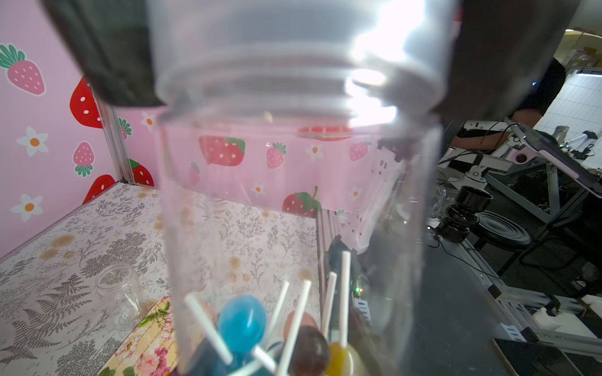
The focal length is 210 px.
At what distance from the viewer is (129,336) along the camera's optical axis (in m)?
0.383

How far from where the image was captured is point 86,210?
60.9cm

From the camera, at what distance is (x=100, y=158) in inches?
26.20

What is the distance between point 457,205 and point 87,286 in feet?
3.581

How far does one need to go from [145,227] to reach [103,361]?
0.320 m

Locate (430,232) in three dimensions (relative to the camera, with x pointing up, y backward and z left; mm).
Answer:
(-136, -798, -523)

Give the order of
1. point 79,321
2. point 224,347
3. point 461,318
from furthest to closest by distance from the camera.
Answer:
point 461,318
point 79,321
point 224,347

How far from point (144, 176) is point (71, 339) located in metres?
0.531

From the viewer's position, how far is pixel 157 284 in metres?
0.473

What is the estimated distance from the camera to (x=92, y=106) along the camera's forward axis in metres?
0.620

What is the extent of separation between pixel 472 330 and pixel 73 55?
74.6cm

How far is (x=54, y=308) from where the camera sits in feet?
1.311

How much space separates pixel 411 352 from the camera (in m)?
0.441

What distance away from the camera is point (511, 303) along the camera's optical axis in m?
0.593

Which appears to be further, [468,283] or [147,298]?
[468,283]

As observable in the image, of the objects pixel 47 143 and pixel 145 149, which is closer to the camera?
pixel 47 143

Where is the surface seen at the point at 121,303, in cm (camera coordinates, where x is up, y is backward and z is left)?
(-19.6, -40.6, 33.3)
